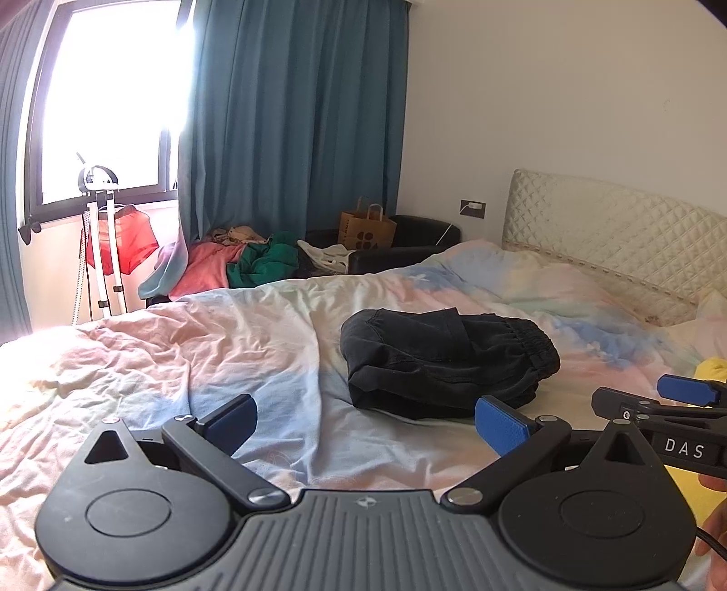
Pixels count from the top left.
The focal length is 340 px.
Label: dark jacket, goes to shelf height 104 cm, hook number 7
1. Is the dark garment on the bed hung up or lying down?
The dark garment is lying bundled on the bed.
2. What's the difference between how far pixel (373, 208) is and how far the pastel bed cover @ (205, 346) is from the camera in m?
1.59 metres.
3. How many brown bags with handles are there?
There is one brown bag with handles.
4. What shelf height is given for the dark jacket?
104 cm
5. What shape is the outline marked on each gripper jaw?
Oval
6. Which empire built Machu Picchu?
The Inca Empire
